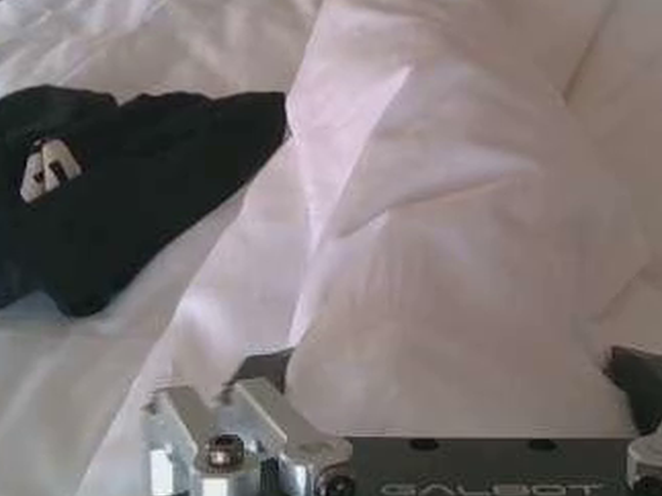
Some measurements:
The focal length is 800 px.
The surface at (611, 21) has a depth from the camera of 49 cm.
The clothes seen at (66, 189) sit 60 cm from the camera.
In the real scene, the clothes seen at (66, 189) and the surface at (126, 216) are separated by 5 cm, point to point.
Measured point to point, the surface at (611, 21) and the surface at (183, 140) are 34 cm apart.
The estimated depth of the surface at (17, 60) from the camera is 99 cm.
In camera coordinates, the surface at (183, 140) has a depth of 64 cm.
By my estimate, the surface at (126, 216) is 59 cm from the camera.
